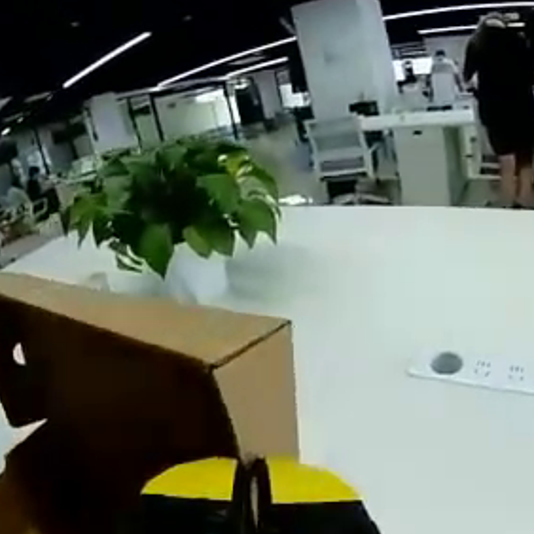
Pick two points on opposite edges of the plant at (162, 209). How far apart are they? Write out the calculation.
True size ≈ 36.6 cm
Edges: (67, 229), (275, 186)
Size in pixels = √((275 - 67)² + (229 - 186)²) = 212 px
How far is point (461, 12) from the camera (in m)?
4.610
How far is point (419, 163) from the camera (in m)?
2.830
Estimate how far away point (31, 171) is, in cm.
551.6
